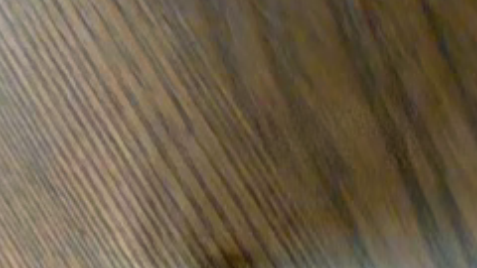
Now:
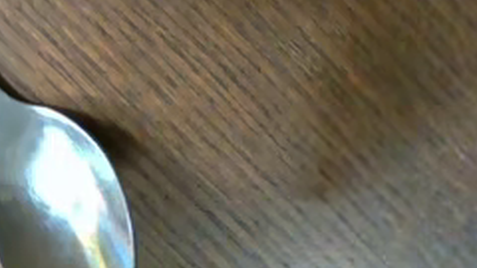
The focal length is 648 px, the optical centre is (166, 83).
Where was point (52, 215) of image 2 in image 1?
out of view
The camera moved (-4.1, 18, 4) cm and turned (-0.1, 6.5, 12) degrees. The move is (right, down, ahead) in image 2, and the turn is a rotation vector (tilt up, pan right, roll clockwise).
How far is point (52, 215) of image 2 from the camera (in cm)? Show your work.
In image 1: out of view, so can't triangulate
Depth by eye ~ 11.7 cm
